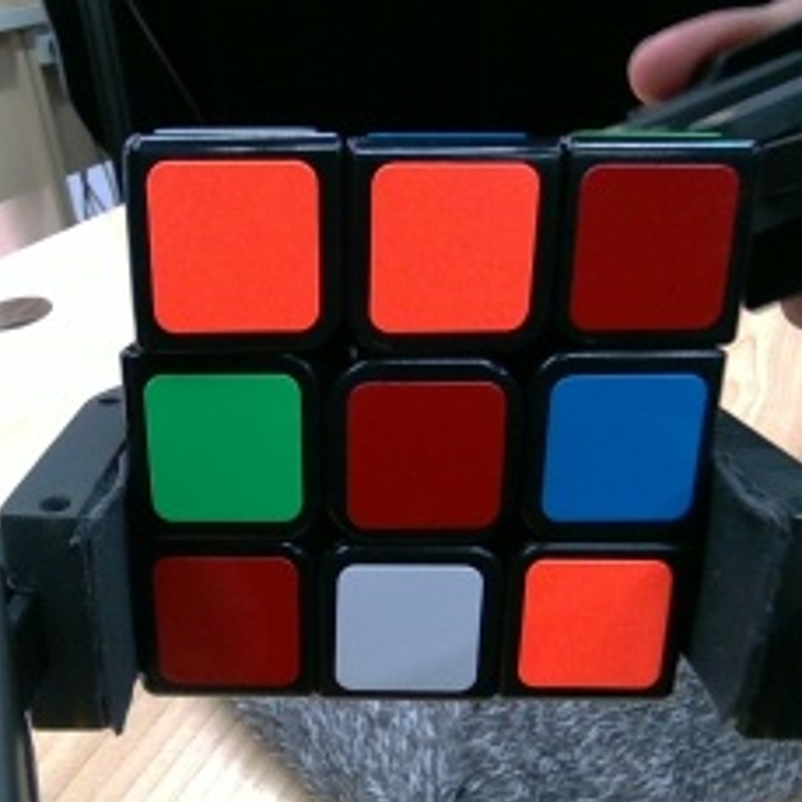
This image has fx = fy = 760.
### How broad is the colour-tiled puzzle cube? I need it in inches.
2.4 inches

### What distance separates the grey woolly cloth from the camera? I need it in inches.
7.1 inches

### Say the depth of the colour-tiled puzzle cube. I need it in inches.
3.1 inches

